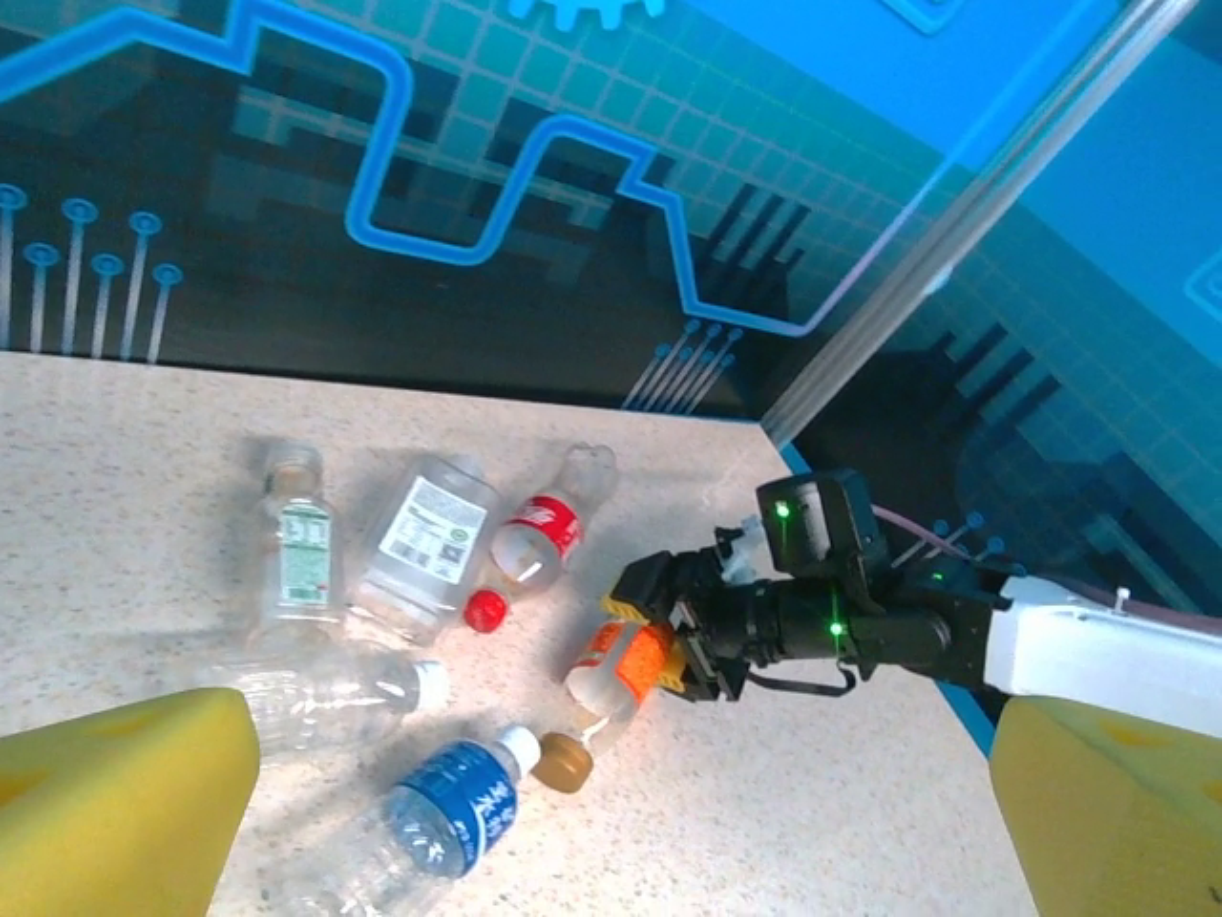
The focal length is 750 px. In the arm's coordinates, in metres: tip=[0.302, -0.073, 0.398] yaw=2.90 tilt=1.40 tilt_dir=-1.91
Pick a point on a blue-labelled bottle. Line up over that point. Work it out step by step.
Blue-labelled bottle: pixel (392, 860)
Where the gripper would land: below the image
Error right in the image ~ 0.054 m
Error up in the image ~ 0.123 m
Image right, in the arm's axes = (cos(yaw), sin(yaw)) = (cos(2.90), sin(2.90)) = (-0.971, 0.239)
Image up, in the arm's axes = (-sin(yaw), cos(yaw)) = (-0.239, -0.971)
Move = error right * image right + error up * image up = 0.054 * (-0.971, 0.239) + 0.123 * (-0.239, -0.971) = (-0.082, -0.107) m
New position = tip + move = (0.302, -0.073) + (-0.082, -0.107) = (0.220, -0.180) m
Length of the move = sqrt((-0.082)**2 + (-0.107)**2) = 0.135 m
Lined up to begin with (within 0.02 m)? 0.135 >= 0.02, so no
